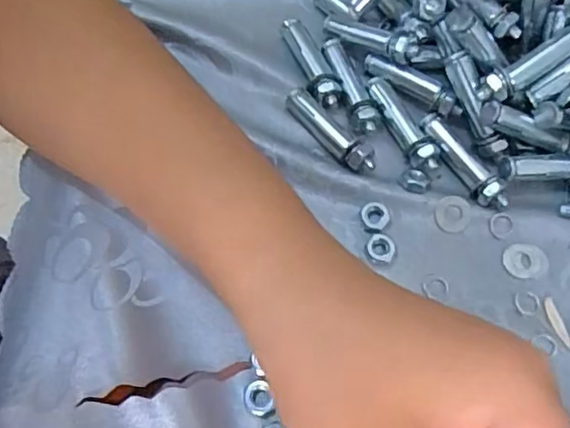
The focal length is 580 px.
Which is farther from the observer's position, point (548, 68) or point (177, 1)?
point (177, 1)

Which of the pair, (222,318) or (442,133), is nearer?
(222,318)

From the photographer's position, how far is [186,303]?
9.84 inches

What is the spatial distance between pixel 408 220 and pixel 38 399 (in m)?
0.176

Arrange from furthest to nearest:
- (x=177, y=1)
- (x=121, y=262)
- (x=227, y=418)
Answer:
(x=177, y=1), (x=121, y=262), (x=227, y=418)

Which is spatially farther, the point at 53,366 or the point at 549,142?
the point at 549,142

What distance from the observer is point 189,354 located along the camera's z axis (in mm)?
243

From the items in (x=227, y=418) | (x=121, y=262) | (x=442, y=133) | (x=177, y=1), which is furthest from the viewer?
(x=177, y=1)

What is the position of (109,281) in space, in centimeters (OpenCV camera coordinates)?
(-7.6, 2.9, 25.1)

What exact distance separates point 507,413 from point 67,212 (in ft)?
0.678

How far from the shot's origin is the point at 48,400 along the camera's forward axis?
23.5cm

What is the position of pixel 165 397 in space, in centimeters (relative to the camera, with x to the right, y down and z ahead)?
(-4.8, 7.3, 23.1)

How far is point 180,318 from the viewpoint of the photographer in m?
0.247

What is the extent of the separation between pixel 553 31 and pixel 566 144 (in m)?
0.053

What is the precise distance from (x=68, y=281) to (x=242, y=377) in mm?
88

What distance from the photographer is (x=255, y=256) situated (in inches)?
6.94

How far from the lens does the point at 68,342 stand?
0.243 meters

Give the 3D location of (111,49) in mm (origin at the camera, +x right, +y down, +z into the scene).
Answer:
(-66, -63, 221)

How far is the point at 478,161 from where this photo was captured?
11.10 inches

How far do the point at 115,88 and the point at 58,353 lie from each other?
0.113 metres

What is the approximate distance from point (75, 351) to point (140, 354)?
2.7 centimetres

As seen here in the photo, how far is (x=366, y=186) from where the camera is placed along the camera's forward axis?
0.888 feet

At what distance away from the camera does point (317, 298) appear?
0.165m
